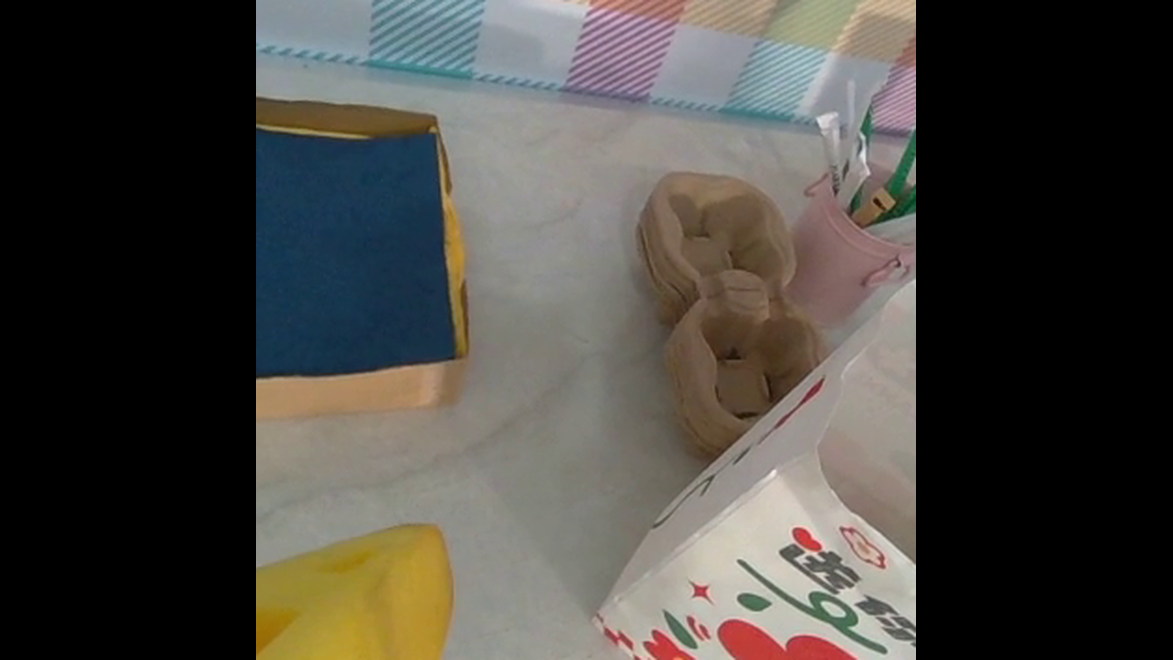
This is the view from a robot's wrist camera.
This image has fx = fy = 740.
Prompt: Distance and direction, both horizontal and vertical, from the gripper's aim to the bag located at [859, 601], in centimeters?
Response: right: 5.6 / down: 14.0

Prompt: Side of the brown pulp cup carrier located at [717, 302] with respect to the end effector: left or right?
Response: right

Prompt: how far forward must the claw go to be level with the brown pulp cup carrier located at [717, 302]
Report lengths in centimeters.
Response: 37.3

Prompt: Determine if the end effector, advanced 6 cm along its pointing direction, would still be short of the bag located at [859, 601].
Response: yep

